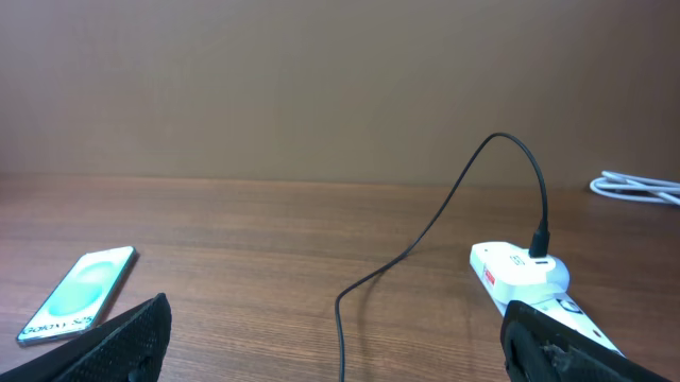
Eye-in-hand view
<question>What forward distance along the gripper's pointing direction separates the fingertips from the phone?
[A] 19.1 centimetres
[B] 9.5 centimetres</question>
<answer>A</answer>
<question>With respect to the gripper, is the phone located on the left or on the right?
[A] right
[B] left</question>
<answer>B</answer>
